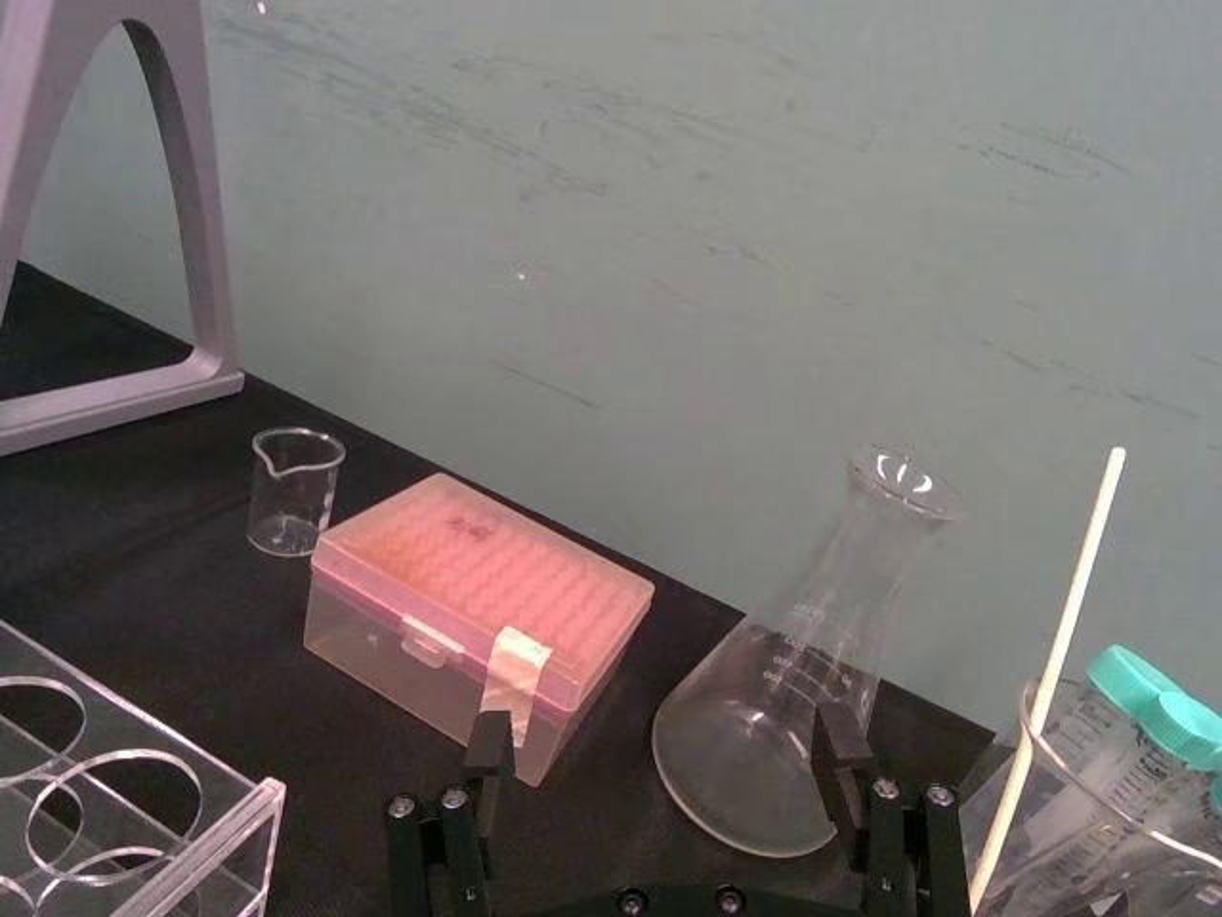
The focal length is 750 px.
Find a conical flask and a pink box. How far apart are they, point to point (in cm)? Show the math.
Conical flask: pixel (736, 725), depth ≈ 29.0 cm
Pink box: pixel (430, 581), depth ≈ 28.6 cm
Gap across the image ≈ 13.0 cm
Depth gap = 29.0 − 28.6 = 0.4 cm
Distance = √(gap across the image² + depth gap²) = √(13.0² + 0.4²) = 13.0 cm
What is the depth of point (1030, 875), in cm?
25.0
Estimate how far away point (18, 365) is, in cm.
41.6
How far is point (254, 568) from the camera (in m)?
0.34
